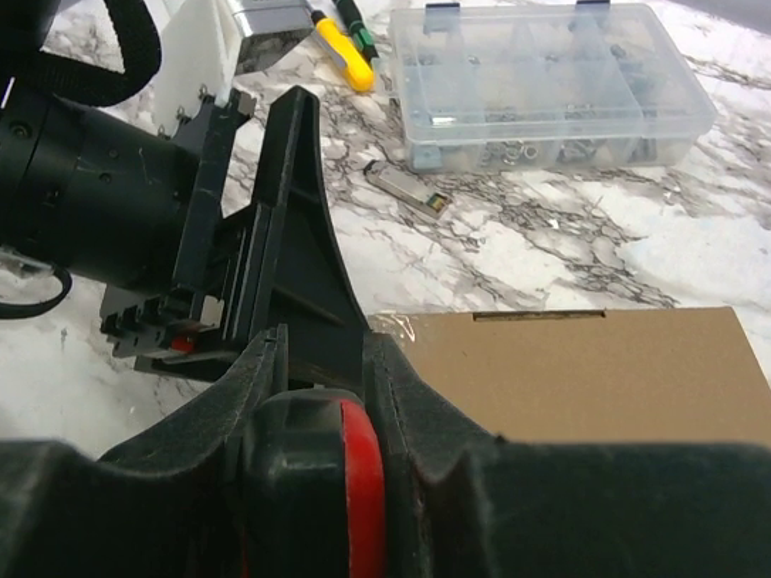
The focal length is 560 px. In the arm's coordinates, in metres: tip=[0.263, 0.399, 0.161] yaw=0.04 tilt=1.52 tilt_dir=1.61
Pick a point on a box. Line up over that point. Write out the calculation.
Box: pixel (582, 85)
Where the gripper would land: (346, 498)
Gap right in the image ≈ 0.163 m
Gap up in the image ≈ 0.257 m
Image right, in the arm's axes = (cos(yaw), sin(yaw)) = (cos(0.04), sin(0.04)) = (0.999, 0.040)
Image up, in the arm's axes = (-sin(yaw), cos(yaw)) = (-0.040, 0.999)
Move = gap right × image right + gap up × image up = 0.163 × (0.999, 0.040) + 0.257 × (-0.040, 0.999) = (0.153, 0.263) m
Target = tip + move = (0.263, 0.399) + (0.153, 0.263) = (0.416, 0.662) m
Distance to move = √(0.153² + 0.263²) = 0.304 m
Lined up before the move (within 0.02 m)? 0.304 ≥ 0.02, so no
